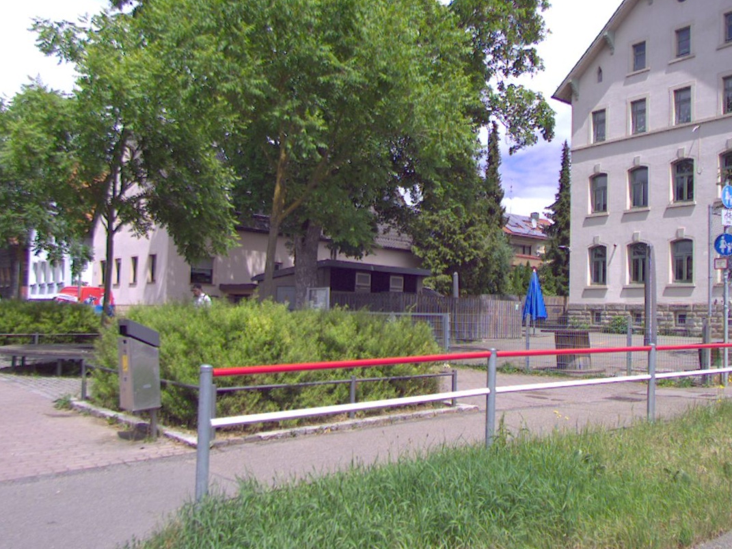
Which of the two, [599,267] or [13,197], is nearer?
[13,197]

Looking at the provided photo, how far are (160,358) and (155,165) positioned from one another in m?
6.71

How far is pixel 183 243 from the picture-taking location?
14.1m

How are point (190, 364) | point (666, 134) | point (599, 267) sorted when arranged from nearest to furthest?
point (190, 364), point (666, 134), point (599, 267)

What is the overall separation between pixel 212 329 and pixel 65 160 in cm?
565

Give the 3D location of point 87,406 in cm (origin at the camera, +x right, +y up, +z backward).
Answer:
(-342, -156, -839)

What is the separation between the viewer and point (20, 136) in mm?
10845

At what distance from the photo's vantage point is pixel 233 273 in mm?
31704

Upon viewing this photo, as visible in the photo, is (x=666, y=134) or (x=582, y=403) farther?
(x=666, y=134)

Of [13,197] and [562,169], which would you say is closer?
[13,197]

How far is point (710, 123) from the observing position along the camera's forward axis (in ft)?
103

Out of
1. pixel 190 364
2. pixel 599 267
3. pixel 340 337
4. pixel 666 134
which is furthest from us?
pixel 599 267

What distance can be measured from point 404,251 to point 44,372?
28.1 meters

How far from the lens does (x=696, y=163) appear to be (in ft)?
104

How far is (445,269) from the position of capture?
37.4 metres

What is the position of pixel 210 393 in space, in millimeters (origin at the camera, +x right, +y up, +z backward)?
(-1557, -1148, -6802)

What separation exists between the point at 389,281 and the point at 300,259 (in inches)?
255

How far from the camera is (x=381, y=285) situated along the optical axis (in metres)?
28.7

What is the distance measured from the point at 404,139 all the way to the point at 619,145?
29537mm

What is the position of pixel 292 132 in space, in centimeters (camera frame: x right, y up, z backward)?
(-78, 147, -736)

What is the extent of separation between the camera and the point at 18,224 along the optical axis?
54.0ft

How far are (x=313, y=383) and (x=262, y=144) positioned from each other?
3347 millimetres

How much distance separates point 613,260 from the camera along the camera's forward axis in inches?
1386
